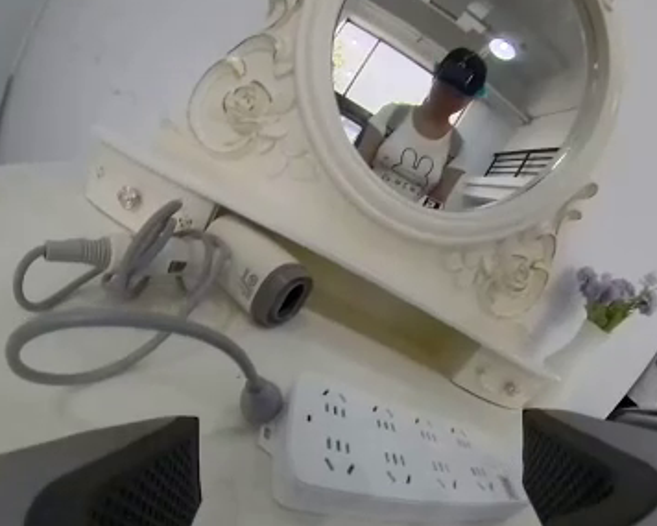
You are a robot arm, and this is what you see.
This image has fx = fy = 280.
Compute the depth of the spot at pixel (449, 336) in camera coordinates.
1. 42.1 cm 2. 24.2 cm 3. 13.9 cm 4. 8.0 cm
1.

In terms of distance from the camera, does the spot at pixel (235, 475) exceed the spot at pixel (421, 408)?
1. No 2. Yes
1.

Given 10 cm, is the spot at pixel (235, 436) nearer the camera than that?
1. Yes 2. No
2.

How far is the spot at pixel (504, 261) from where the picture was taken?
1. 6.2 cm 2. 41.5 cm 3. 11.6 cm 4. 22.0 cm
2.

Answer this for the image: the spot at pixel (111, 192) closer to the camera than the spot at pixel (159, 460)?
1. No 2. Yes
1.

